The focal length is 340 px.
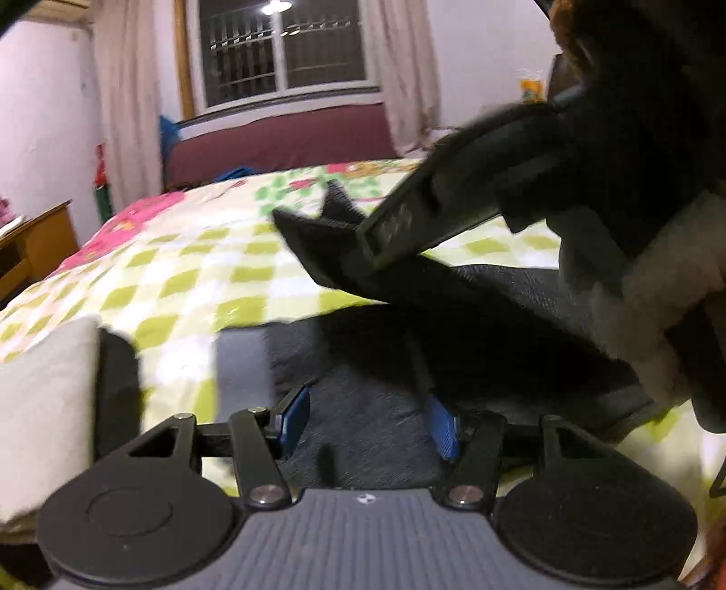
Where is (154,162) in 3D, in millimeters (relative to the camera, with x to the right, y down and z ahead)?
(-1399, -993, 1773)

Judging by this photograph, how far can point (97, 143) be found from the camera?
5.318ft

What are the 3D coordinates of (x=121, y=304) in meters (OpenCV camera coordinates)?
(-0.338, -0.011, 0.384)

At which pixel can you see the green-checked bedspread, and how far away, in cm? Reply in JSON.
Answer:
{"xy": [190, 281], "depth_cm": 41.1}

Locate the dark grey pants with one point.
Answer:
(377, 427)

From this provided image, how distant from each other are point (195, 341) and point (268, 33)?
2.58 meters

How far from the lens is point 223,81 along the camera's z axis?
1.93 metres

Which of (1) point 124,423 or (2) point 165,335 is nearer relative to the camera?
(1) point 124,423

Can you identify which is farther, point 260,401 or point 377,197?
point 377,197

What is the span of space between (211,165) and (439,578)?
2.34 meters

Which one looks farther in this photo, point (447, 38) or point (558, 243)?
point (447, 38)

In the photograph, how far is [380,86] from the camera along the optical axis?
1907mm

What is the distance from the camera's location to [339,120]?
1.94m

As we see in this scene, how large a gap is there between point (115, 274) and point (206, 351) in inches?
12.96

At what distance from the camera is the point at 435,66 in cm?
187.2

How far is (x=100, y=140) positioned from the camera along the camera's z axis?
1624mm

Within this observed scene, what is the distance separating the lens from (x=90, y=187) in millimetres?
1641

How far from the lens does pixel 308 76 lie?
1.98 m

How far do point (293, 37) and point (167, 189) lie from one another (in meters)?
1.40
